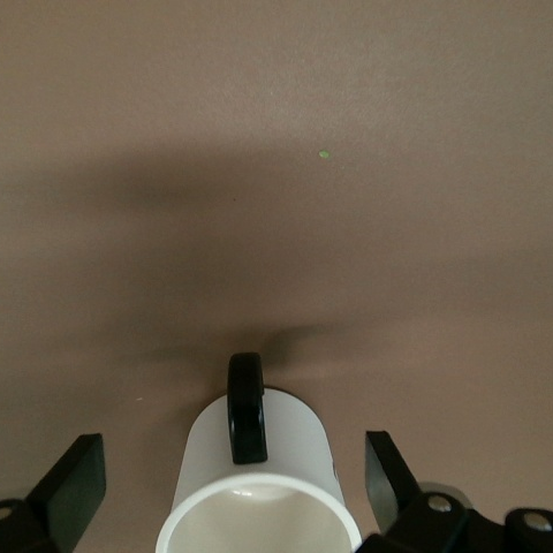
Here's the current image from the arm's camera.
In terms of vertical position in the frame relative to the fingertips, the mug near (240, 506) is further down.
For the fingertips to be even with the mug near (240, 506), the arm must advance 4 in.
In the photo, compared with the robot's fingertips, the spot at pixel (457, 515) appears lower.
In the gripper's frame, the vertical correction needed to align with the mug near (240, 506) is 4 in down.
